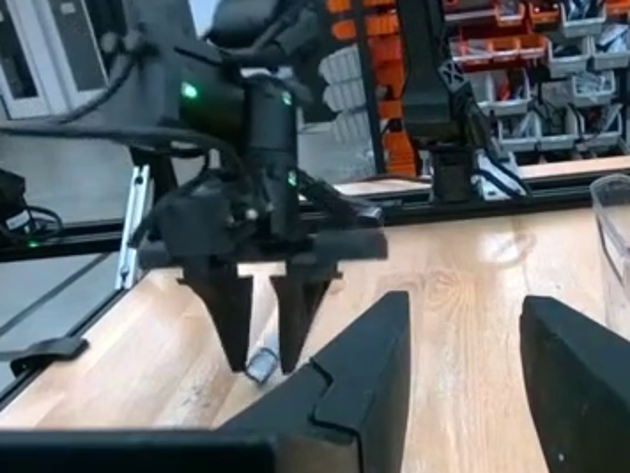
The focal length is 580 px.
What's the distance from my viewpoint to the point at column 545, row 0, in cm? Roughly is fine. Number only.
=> 197
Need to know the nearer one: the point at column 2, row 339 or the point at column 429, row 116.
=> point at column 429, row 116
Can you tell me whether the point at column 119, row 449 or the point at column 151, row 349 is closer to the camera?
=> point at column 119, row 449
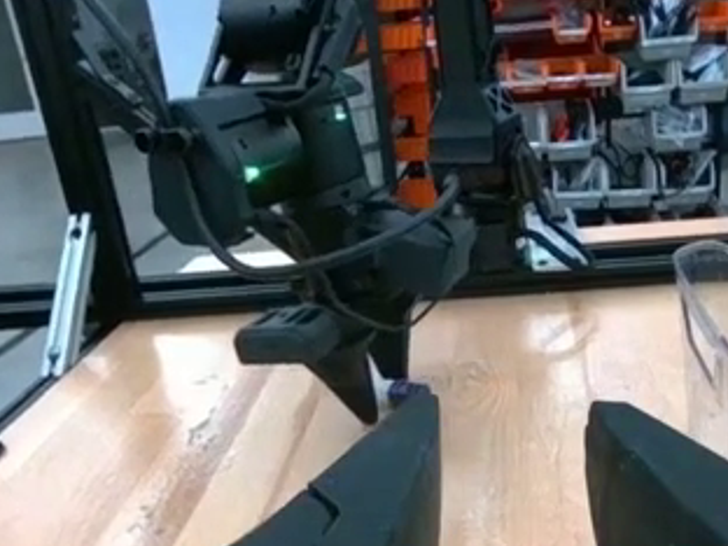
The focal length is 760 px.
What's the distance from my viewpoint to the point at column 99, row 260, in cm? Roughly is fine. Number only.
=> 72
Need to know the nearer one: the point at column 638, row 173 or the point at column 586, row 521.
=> point at column 586, row 521
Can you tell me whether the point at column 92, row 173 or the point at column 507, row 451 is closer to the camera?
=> point at column 507, row 451
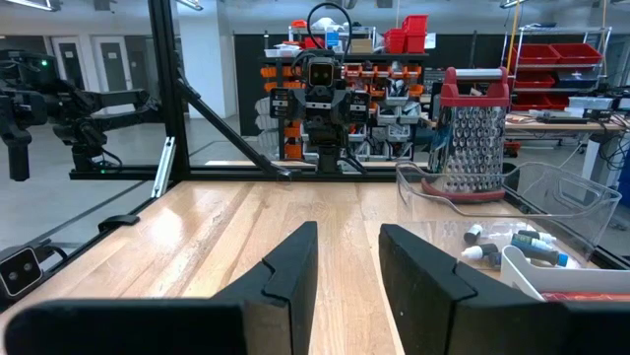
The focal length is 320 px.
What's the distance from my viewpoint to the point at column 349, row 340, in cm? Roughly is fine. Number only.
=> 32
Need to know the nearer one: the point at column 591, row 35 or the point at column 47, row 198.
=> point at column 47, row 198
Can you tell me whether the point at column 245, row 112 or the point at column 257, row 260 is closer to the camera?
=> point at column 257, row 260
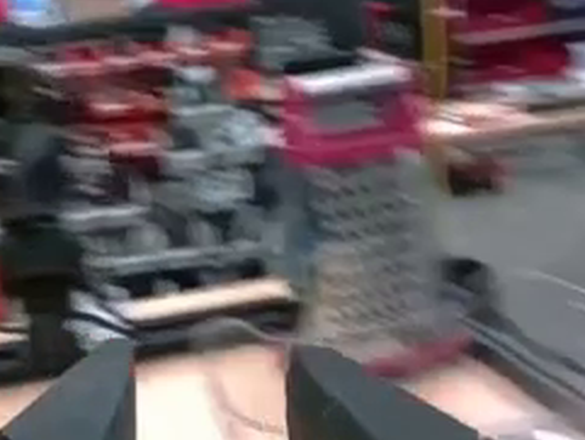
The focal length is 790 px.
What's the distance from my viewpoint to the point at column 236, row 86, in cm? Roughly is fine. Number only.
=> 238
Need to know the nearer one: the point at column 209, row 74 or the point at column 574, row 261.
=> point at column 209, row 74
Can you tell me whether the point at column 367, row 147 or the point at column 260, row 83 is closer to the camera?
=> point at column 367, row 147
